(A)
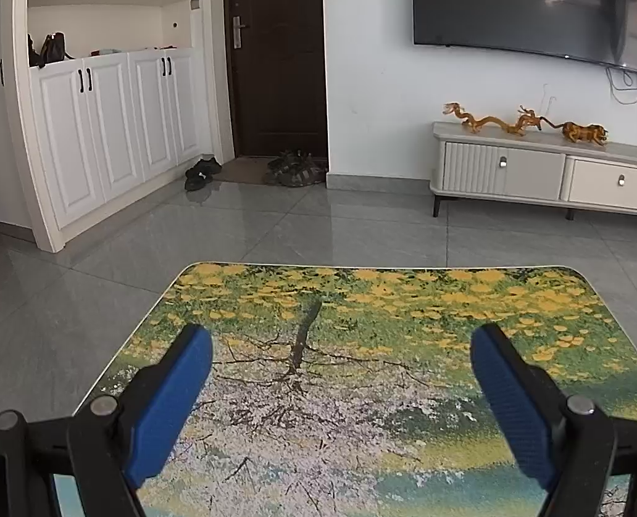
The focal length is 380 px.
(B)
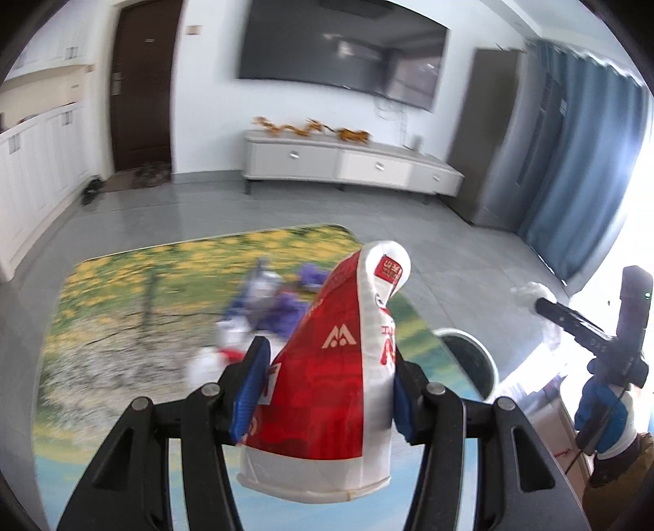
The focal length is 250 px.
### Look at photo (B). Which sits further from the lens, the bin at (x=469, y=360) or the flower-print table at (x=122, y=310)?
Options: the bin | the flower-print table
the bin

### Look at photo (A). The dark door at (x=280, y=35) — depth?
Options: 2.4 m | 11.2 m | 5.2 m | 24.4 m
2.4 m

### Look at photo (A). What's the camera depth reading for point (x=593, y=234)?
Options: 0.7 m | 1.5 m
1.5 m

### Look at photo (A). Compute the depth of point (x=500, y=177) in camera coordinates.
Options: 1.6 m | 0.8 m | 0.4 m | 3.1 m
1.6 m

